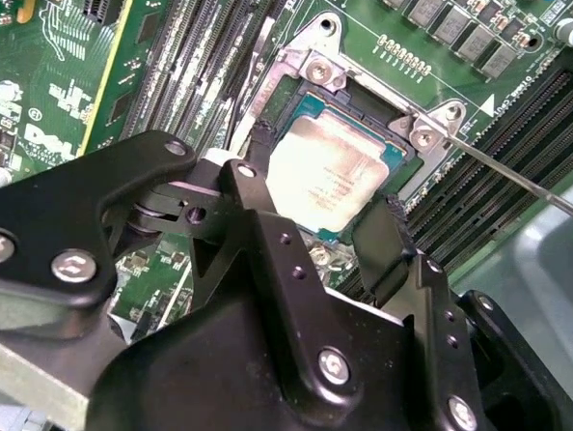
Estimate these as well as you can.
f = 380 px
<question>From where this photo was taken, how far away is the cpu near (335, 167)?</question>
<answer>~14.8 cm</answer>
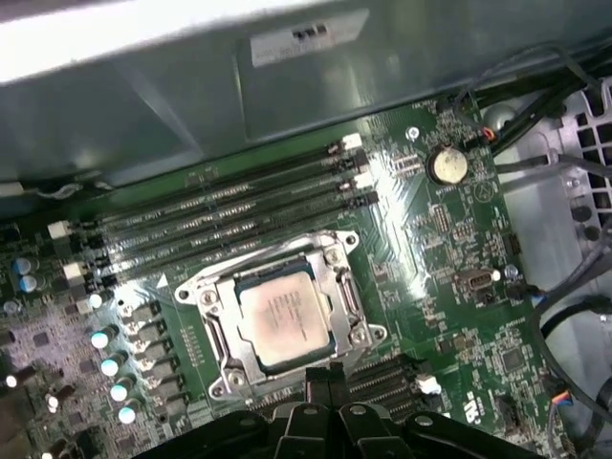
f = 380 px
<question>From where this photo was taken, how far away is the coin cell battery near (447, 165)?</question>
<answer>~21.1 cm</answer>
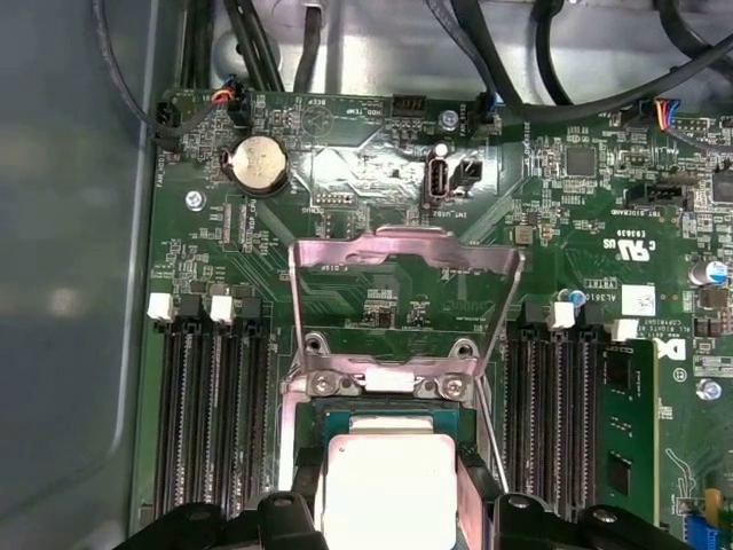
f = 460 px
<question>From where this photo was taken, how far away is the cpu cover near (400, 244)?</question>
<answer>~16.6 cm</answer>
